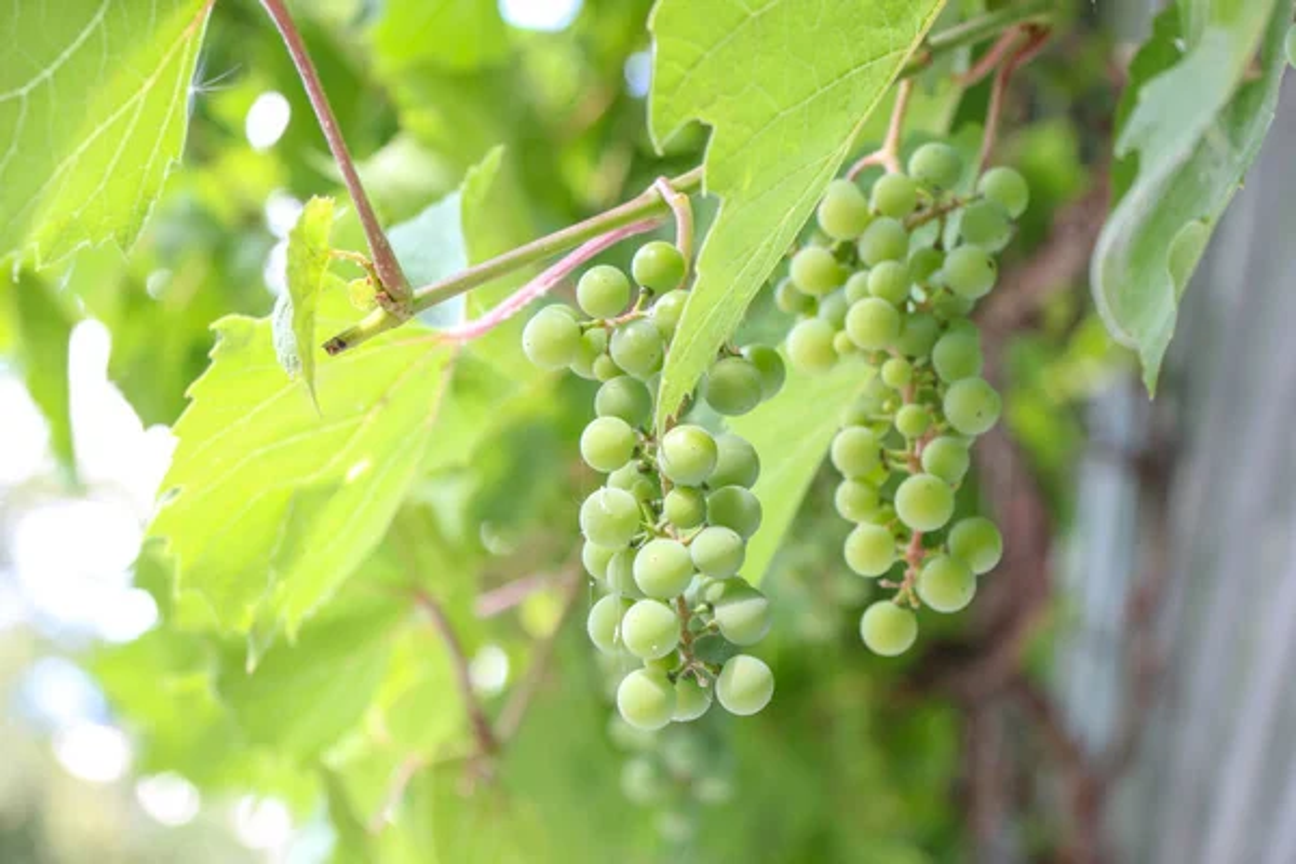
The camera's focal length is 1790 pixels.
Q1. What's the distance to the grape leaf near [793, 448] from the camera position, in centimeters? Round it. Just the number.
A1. 42

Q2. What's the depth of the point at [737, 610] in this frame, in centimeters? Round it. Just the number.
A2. 34

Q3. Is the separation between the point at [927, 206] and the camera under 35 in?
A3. yes

